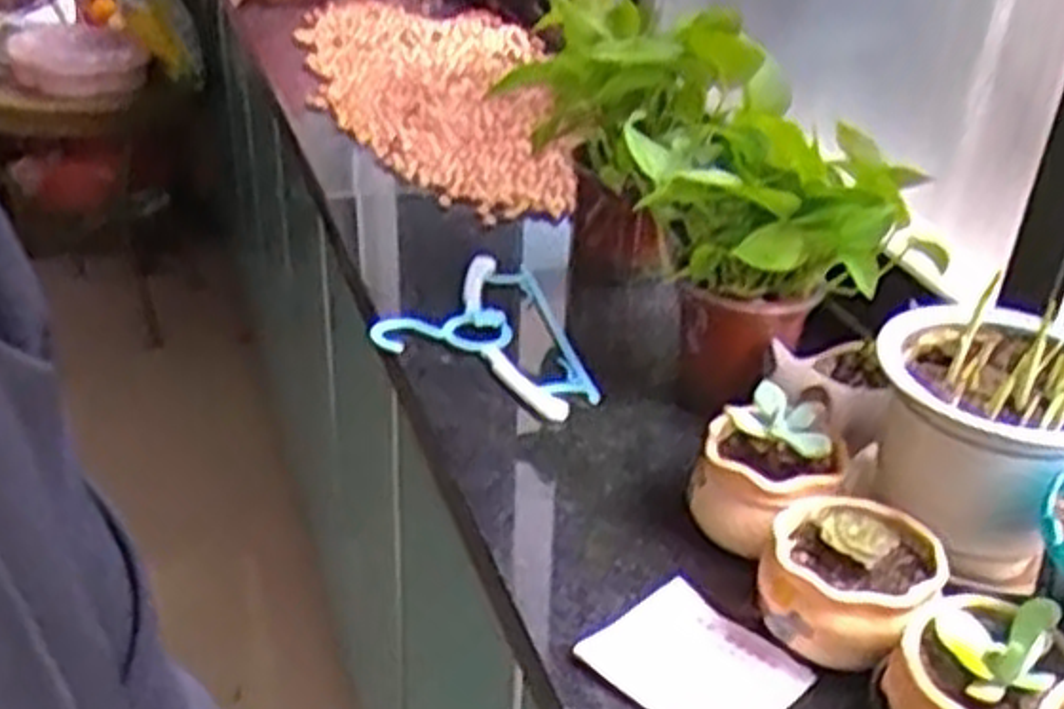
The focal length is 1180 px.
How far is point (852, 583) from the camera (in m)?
0.641
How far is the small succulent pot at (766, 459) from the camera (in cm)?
74.3
